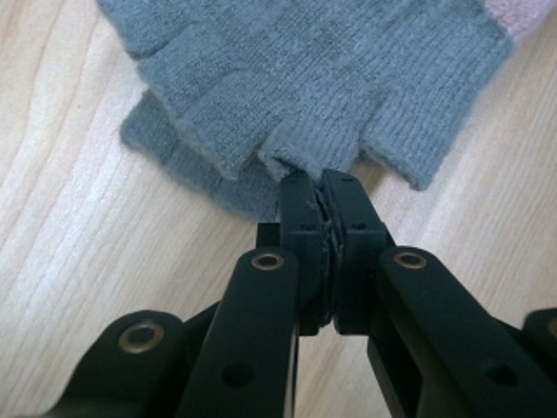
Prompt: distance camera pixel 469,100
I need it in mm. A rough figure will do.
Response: 134 mm.

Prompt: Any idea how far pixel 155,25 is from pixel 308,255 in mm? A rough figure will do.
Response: 112 mm.

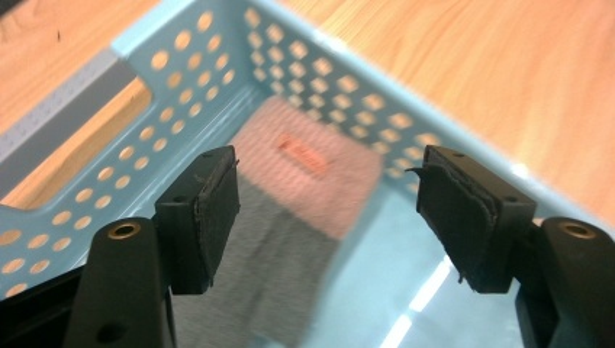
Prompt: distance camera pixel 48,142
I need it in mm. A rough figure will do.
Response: 131 mm.

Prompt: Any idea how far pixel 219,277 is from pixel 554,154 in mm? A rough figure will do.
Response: 240 mm.

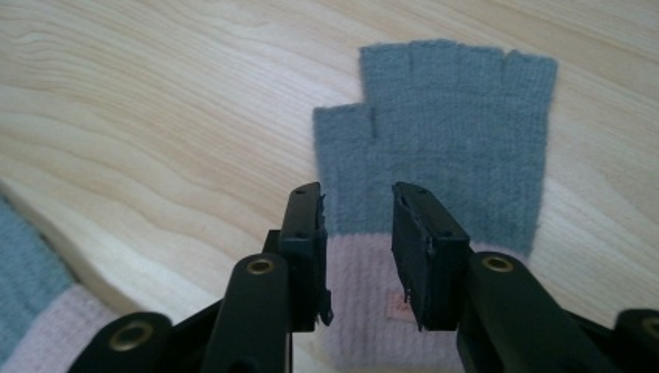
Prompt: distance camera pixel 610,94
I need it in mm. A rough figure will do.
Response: 163 mm.

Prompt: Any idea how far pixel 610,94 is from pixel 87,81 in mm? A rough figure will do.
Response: 282 mm.

